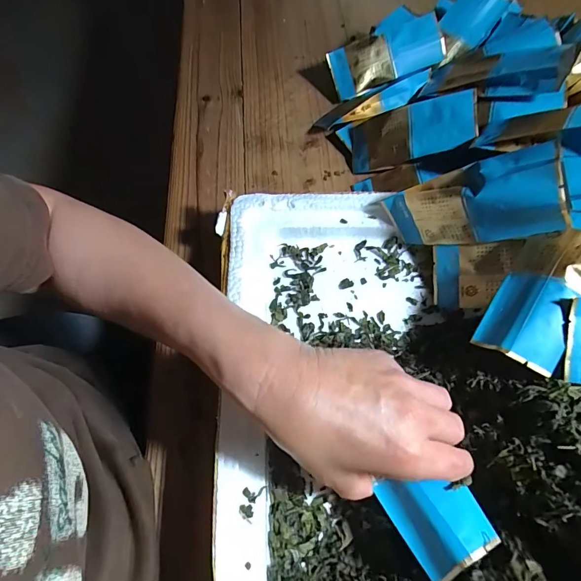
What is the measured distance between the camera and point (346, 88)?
0.478 metres

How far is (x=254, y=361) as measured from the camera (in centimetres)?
20.7

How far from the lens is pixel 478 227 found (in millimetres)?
302

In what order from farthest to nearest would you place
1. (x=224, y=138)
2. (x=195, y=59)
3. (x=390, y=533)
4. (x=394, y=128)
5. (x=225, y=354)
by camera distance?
(x=195, y=59)
(x=224, y=138)
(x=394, y=128)
(x=390, y=533)
(x=225, y=354)

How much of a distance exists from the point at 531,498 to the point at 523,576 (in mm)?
42

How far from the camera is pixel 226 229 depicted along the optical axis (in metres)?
0.340

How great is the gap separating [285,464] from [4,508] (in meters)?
0.172

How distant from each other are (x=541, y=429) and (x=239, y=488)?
19.0 centimetres

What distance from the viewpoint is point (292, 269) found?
0.351 m

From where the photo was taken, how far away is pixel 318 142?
0.461m

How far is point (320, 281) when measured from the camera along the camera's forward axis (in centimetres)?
34.8

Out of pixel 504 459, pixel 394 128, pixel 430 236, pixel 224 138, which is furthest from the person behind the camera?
pixel 224 138

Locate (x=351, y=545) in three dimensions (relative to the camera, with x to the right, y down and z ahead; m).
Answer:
(0.041, 0.170, 0.254)

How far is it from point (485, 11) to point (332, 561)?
1.898 feet

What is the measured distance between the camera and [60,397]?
0.898ft

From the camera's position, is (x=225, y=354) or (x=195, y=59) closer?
(x=225, y=354)

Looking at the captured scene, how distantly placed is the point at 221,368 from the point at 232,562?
0.125 meters

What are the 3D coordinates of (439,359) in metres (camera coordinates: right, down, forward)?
(0.117, 0.055, 0.301)

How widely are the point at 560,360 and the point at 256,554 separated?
230 mm

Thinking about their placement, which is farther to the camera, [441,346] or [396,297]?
[396,297]

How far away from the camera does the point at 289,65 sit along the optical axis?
53.0cm

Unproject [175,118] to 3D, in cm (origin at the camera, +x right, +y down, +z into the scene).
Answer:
(-14.6, -22.0, 48.5)

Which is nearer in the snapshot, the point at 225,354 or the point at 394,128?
the point at 225,354
